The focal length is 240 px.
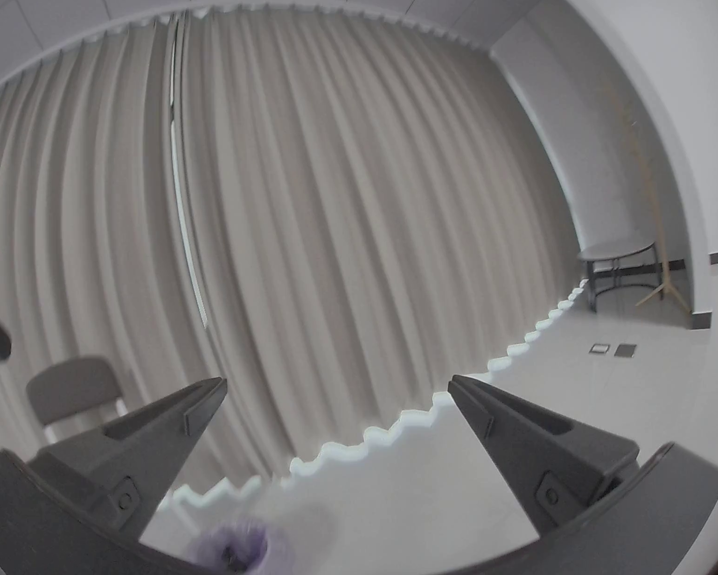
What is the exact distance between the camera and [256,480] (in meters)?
0.927

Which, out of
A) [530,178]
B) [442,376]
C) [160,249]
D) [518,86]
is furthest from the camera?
[518,86]

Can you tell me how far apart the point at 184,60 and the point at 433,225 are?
65.39 inches

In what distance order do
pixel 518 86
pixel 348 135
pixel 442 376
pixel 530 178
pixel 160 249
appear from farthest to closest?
pixel 518 86 > pixel 530 178 > pixel 442 376 > pixel 348 135 > pixel 160 249

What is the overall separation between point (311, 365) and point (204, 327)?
479 mm

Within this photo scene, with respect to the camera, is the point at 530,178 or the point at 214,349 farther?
the point at 530,178

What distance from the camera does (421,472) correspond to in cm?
84.4

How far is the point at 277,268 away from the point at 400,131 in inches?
40.58

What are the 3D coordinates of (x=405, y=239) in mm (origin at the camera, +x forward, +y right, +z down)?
(1197, 237, -236)

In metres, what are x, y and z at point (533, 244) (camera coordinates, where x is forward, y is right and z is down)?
(1.621, 1.337, -0.295)

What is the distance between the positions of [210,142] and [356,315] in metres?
1.024

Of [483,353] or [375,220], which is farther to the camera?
[483,353]

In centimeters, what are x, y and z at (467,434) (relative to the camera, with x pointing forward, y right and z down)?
(97.1, 49.7, 66.3)

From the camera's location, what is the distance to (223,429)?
0.887m

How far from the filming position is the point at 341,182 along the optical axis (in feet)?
3.538

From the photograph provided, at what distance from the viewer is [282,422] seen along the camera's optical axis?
971 millimetres

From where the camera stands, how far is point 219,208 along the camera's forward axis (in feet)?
2.878

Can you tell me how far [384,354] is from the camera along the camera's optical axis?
3.730 ft

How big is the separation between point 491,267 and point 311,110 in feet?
4.440

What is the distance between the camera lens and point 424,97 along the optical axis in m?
1.307

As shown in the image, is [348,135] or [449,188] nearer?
[348,135]

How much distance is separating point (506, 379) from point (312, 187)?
147.4 centimetres

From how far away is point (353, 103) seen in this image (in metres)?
1.110
